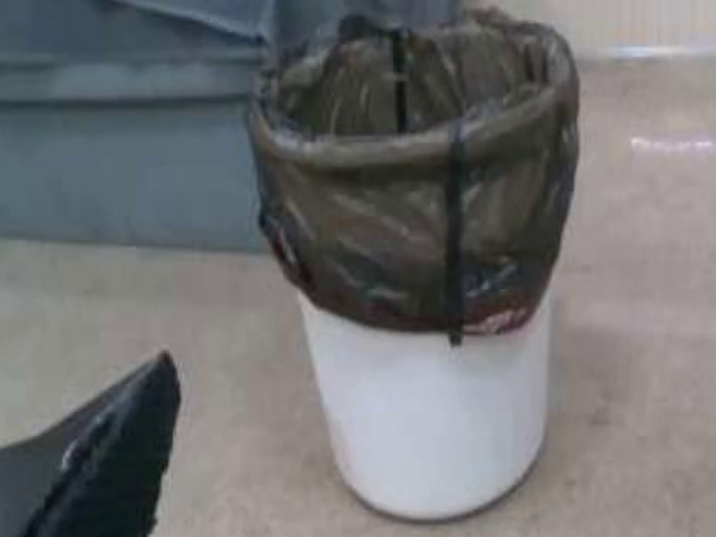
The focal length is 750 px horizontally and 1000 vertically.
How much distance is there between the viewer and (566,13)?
60.36 inches

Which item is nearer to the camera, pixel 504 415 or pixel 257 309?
pixel 504 415

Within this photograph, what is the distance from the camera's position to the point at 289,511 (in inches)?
22.84

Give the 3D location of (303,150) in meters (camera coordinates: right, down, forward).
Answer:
(-0.034, -0.057, 0.503)

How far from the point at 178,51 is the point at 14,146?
1.205 ft

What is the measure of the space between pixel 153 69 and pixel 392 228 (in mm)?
557

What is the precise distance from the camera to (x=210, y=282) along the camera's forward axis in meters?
0.967

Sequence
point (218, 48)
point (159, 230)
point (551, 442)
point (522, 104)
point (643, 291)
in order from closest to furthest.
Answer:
point (522, 104) → point (551, 442) → point (643, 291) → point (218, 48) → point (159, 230)

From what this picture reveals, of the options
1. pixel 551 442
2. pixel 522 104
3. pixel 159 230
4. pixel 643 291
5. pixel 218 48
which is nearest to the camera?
pixel 522 104

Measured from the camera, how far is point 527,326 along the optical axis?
0.539 meters

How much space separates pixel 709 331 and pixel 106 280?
75.3 cm

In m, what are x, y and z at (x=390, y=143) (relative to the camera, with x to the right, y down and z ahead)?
(0.022, -0.059, 0.481)

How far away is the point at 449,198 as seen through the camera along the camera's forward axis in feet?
1.620

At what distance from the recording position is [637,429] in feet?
1.895

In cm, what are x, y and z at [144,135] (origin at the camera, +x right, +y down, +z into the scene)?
(-28.2, -13.1, 104.1)

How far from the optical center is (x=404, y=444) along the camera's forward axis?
521 mm

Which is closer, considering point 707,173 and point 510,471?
point 510,471

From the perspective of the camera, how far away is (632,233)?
0.857 meters

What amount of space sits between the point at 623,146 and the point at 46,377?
2.663 feet

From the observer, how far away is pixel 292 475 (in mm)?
614

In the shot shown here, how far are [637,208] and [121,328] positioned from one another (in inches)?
24.98

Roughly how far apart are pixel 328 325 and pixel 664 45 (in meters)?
1.192

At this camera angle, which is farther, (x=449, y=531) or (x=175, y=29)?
(x=175, y=29)
